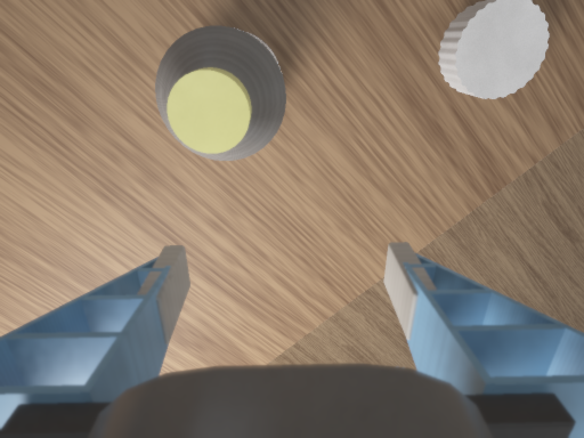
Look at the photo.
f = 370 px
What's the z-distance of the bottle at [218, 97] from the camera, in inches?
Around 5.3in.
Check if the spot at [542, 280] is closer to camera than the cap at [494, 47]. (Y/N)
N
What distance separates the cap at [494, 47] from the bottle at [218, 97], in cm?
It's about 18.9cm.
